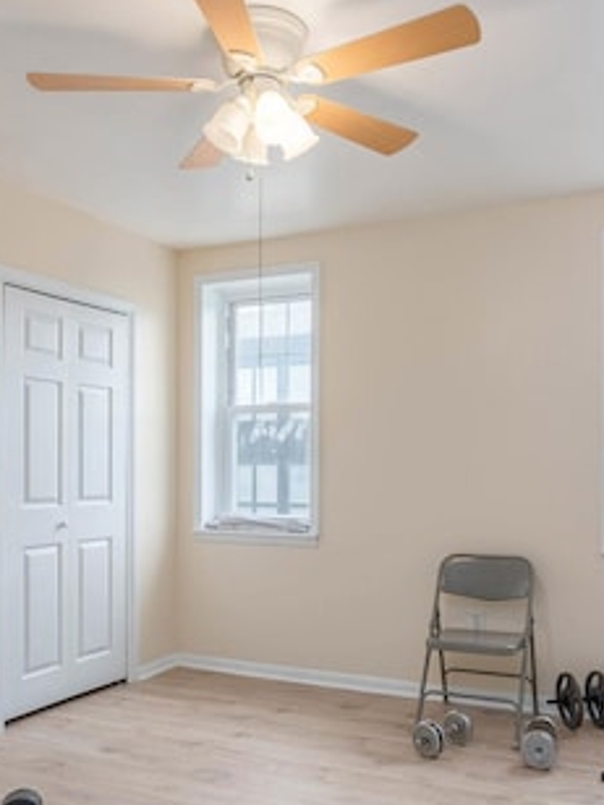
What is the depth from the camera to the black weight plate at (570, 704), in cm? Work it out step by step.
Opposite edges: (559, 673), (577, 729)
True size across the view: about 27.6 cm
Size in pixels = sqrt((577 - 559)^2 + (729 - 673)^2) = 59 px
Focal length: about 760 px
Depth = focal length * true size / size in pixels = 760 * 27.6 / 59 = 355.5 cm
